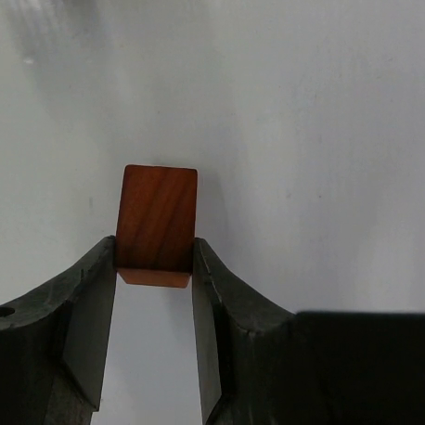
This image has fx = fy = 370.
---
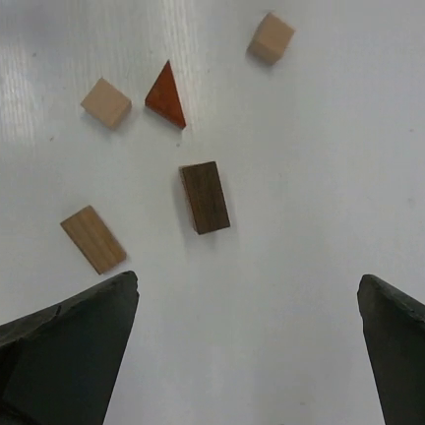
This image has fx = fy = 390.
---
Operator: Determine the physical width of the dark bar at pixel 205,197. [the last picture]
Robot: 3.0 centimeters
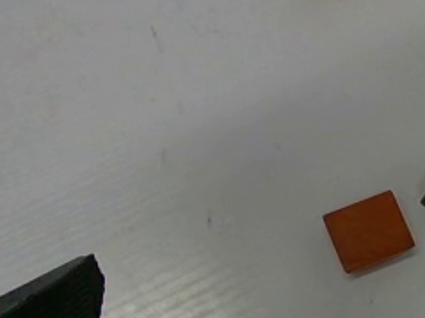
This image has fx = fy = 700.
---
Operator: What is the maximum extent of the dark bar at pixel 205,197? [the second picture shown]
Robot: Estimated 5.9 centimeters.
